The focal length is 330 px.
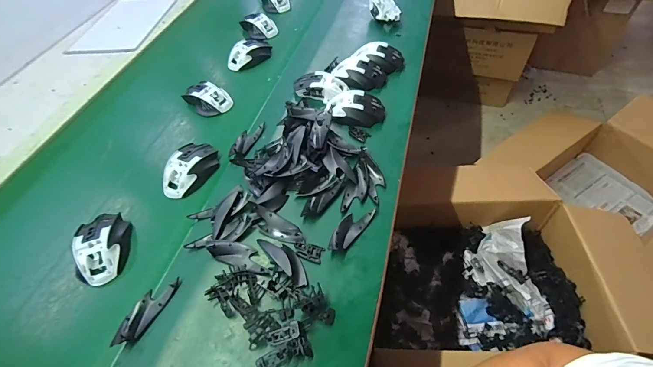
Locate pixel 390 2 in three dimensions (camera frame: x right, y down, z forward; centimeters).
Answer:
(16.3, -46.4, 84.8)

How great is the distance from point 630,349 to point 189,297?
31.66 inches

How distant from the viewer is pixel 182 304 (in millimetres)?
446

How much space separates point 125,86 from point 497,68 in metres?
1.388

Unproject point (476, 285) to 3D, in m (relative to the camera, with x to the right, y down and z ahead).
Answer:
(0.391, 0.266, 0.869)

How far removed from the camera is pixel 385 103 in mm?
671

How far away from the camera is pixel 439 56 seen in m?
1.455

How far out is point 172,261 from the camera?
48.0cm

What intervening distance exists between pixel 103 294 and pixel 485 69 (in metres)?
1.536

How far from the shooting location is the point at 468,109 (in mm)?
1608

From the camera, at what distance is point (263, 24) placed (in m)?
0.834

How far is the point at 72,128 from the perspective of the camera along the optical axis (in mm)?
706

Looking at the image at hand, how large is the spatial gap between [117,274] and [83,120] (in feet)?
1.481

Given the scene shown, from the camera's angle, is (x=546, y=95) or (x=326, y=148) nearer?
(x=326, y=148)

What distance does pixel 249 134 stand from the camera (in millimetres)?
625

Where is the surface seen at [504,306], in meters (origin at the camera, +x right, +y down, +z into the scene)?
(0.441, 0.306, 0.828)

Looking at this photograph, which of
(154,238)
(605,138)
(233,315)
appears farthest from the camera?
(605,138)

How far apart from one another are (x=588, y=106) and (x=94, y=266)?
1989mm

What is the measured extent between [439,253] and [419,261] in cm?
6.2

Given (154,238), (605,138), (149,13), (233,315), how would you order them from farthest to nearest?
(605,138), (149,13), (154,238), (233,315)

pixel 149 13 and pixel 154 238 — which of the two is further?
pixel 149 13

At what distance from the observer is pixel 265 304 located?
0.453 m

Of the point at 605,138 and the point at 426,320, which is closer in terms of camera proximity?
the point at 426,320
